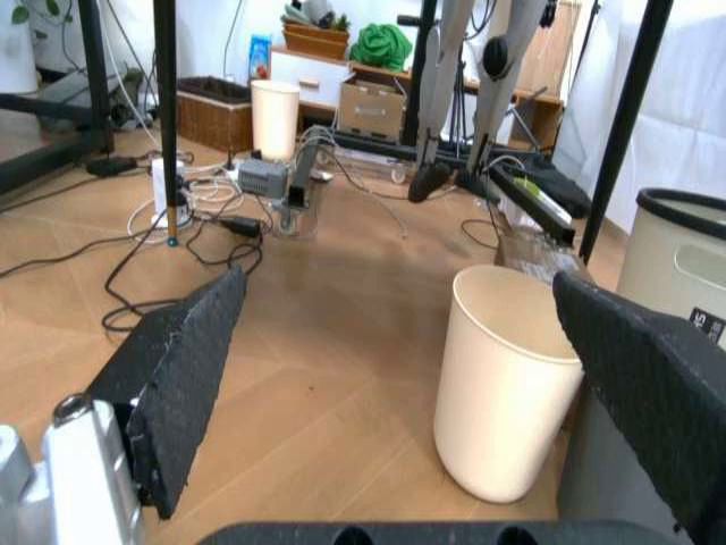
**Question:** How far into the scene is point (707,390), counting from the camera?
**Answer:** 6.9 cm

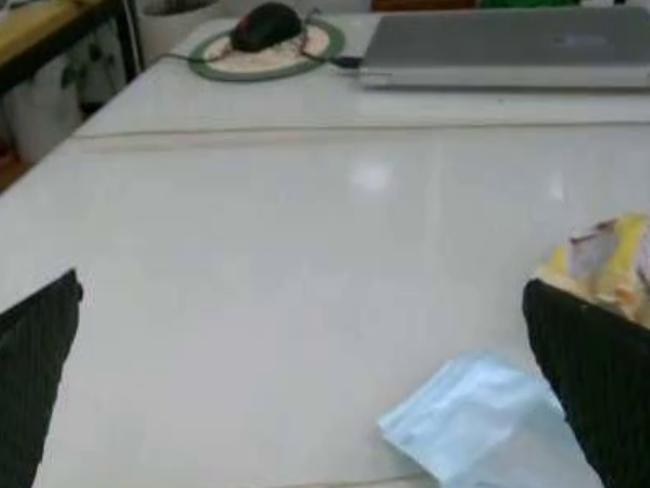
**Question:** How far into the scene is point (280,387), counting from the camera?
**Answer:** 29.1 cm

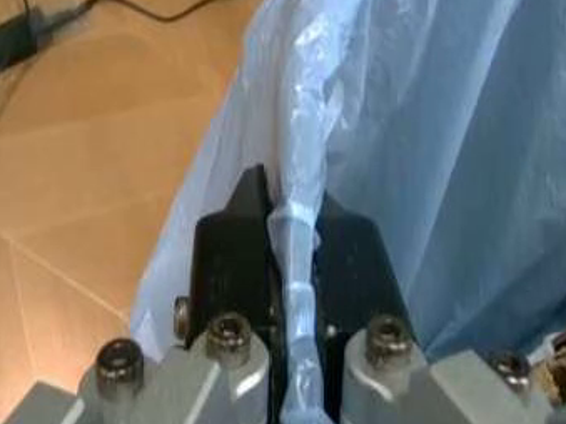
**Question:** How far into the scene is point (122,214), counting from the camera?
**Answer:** 87.9 cm

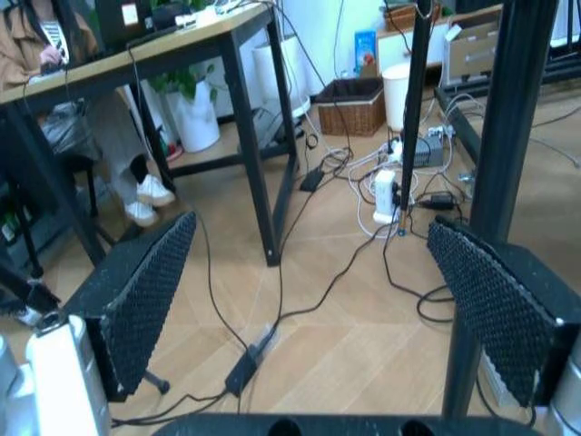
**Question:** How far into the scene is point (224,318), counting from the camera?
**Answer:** 111.2 cm

